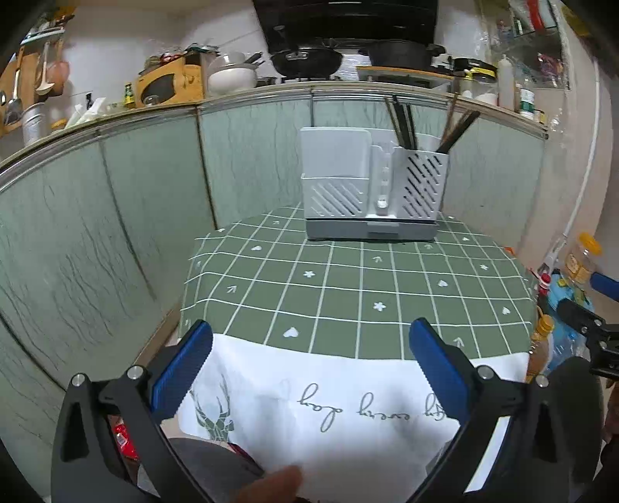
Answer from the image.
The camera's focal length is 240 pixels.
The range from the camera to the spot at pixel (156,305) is 680 mm.
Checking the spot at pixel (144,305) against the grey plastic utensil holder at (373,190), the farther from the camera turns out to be the spot at pixel (144,305).
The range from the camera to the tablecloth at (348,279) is 321 mm.
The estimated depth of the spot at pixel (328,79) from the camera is 853 mm.
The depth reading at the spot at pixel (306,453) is 141 mm.
